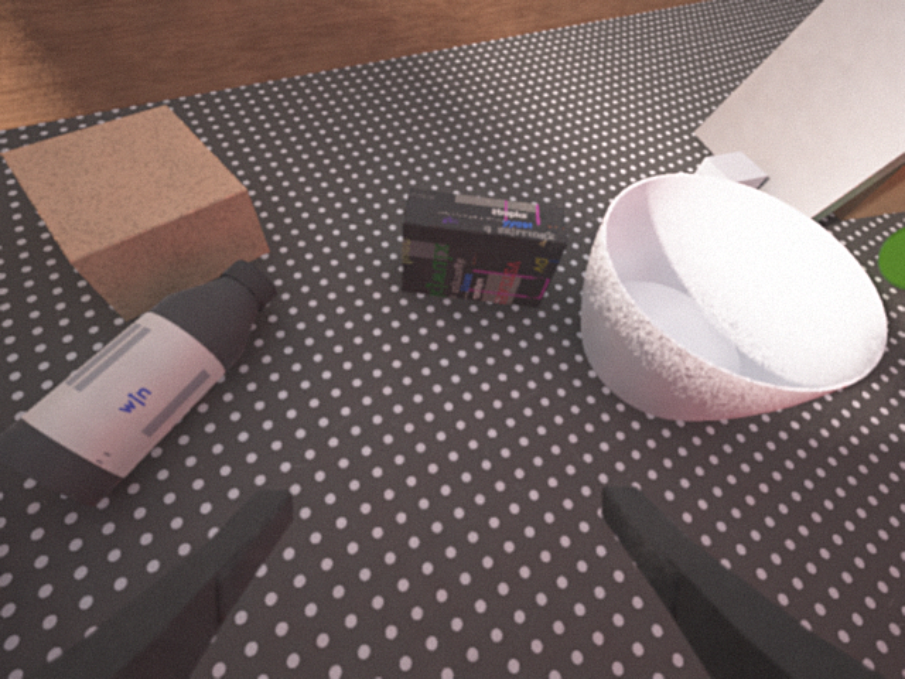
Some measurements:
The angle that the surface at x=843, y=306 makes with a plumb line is 6°.
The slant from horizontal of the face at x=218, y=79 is 90°.
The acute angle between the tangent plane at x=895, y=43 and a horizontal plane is 66°.
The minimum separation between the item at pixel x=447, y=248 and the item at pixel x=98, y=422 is 7.8 cm.
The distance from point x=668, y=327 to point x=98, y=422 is 32.8 cm.
